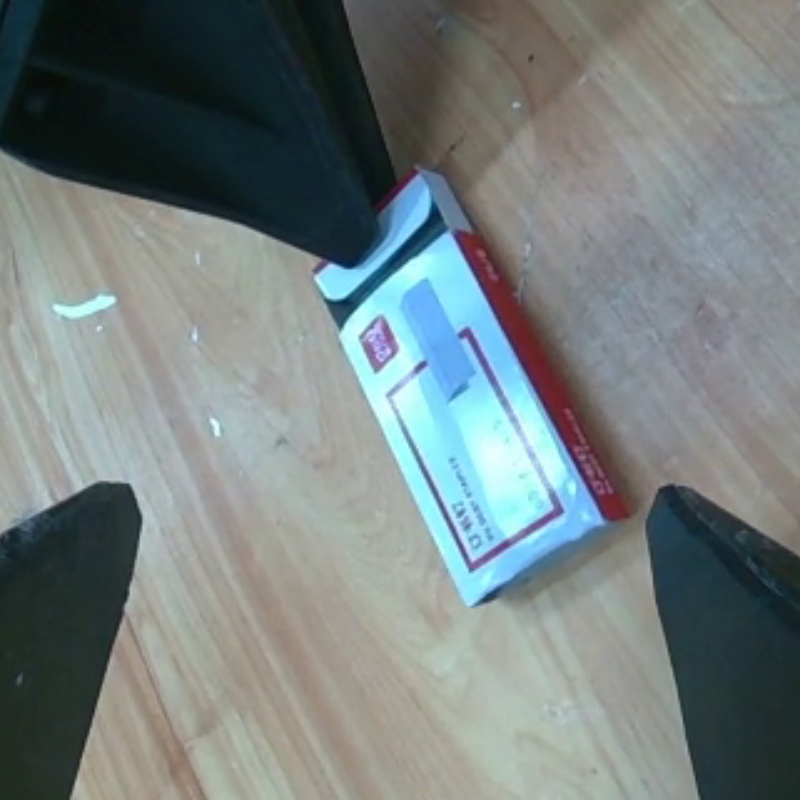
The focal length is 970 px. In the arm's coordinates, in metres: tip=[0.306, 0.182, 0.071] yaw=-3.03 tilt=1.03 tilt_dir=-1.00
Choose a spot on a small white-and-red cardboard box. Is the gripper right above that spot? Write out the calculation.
Small white-and-red cardboard box: at (492, 449)
Spot straight below the gripper: (542, 487)
Gap right in the image ~ -0.012 m
Gap up in the image ~ 0.006 m
Image right, in the arm's axes = (cos(yaw), sin(yaw)) = (cos(-3.03), sin(-3.03)) = (-0.994, -0.111)
Image up, in the arm's axes = (-sin(yaw), cos(yaw)) = (0.111, -0.994)
Move = gap right * image right + gap up * image up = -0.012 * (-0.994, -0.111) + 0.006 * (0.111, -0.994) = (0.013, -0.005) m
Target = tip + move = (0.306, 0.182) + (0.013, -0.005) = (0.319, 0.177) m
Distance to move = sqrt(0.013**2 + (-0.005)**2) = 0.014 m
Lined up (within 0.02 m)? 0.014 < 0.02, so yes
